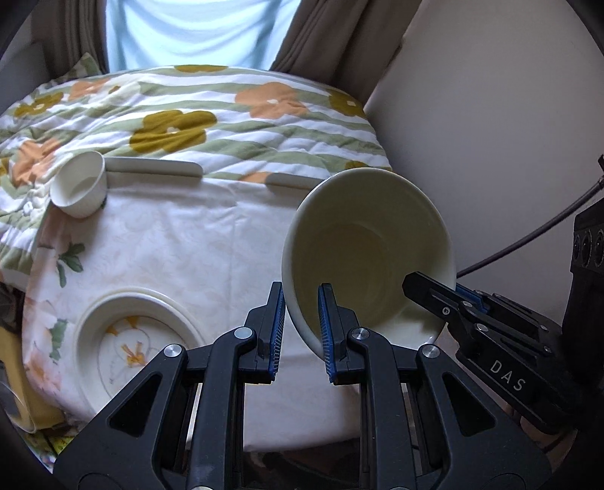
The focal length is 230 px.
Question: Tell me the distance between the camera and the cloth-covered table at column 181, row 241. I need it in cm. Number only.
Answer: 30.0

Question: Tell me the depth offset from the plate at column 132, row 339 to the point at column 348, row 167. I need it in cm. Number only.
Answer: 58.1

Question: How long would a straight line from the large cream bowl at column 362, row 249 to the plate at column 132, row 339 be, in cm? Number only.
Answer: 26.8

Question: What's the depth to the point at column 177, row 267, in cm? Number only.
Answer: 28.1

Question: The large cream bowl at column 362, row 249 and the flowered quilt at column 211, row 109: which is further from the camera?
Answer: flowered quilt

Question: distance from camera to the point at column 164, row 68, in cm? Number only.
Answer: 75.2

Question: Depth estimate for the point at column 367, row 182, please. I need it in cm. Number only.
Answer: 13.6

